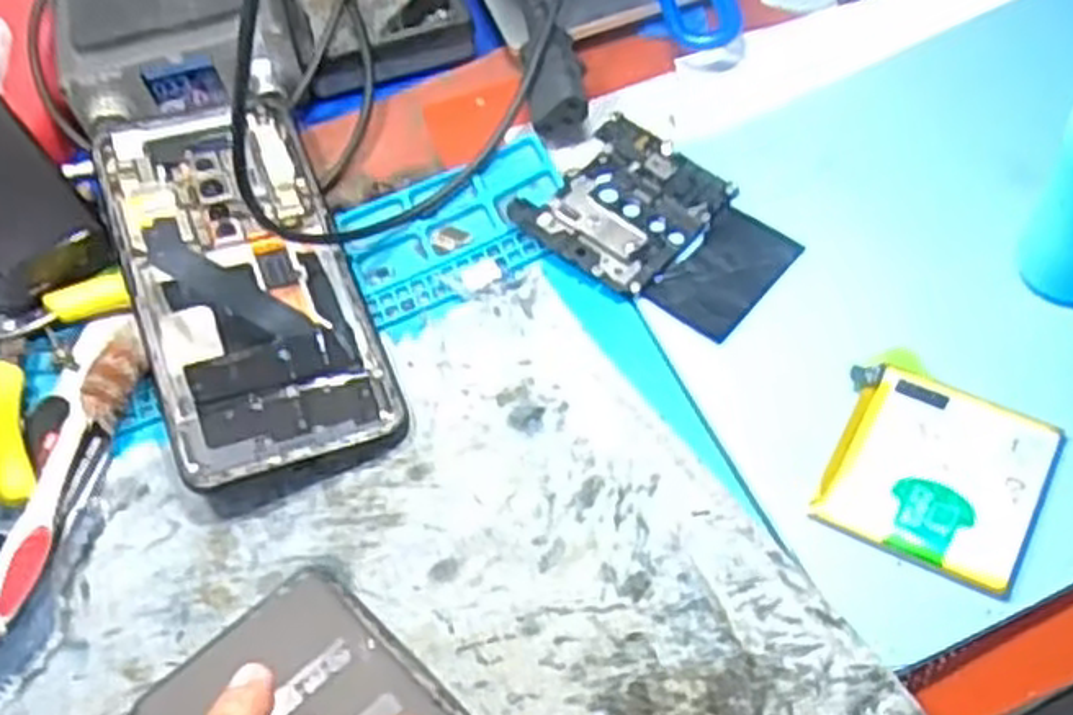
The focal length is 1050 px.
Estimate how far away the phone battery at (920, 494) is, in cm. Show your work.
Endpoints: (837, 441), (1036, 519)
Physical size ≈ 6.6 cm
Size in the image = √((1036 − 837)² + (519 − 441)²) = 214 px
Distance = focal length × physical size ÷ size in the image = 1050 × 6.6 ÷ 214 = 32.4 cm
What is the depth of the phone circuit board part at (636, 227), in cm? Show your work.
Endpoints: (505, 208), (803, 248)
Physical size ≈ 10.7 cm
Size in the image = √((803 − 505)² + (248 − 208)²) = 301 px
Distance = focal length × physical size ÷ size in the image = 1050 × 10.7 ÷ 301 = 37.3 cm
